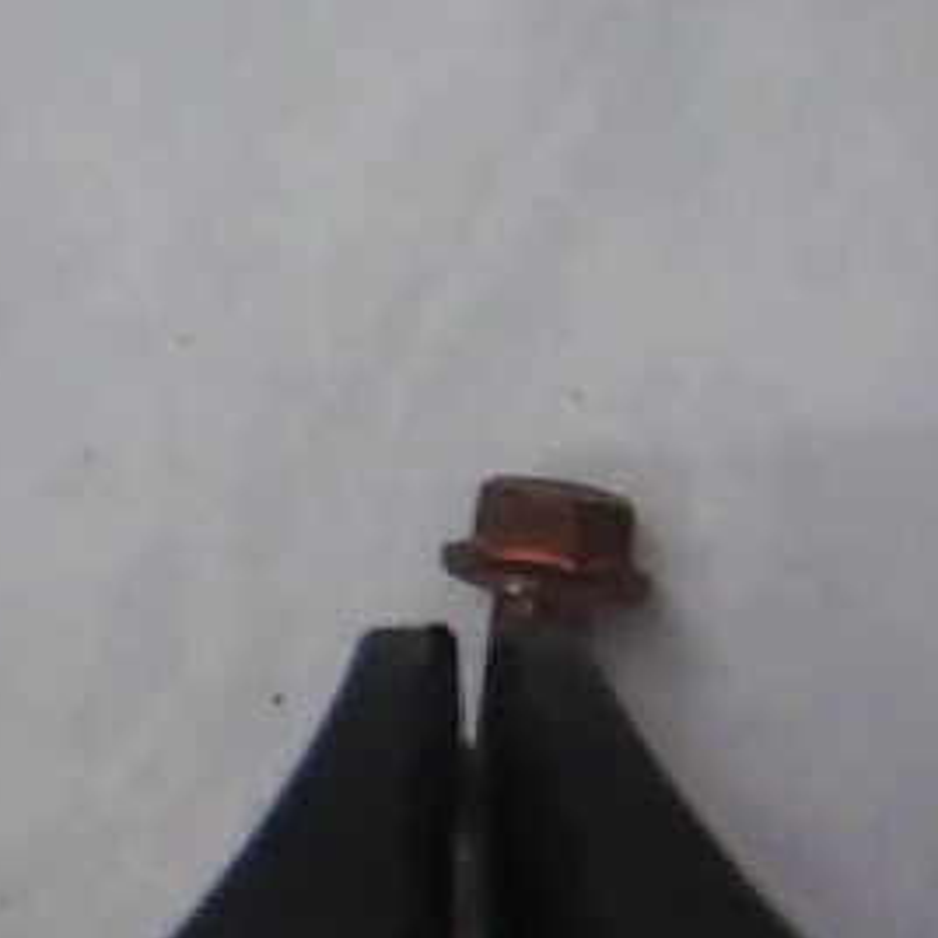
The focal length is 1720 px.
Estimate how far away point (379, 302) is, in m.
0.183
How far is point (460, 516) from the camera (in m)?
0.180
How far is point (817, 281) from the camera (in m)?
0.176
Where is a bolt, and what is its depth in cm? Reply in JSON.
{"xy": [554, 544], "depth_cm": 16.6}
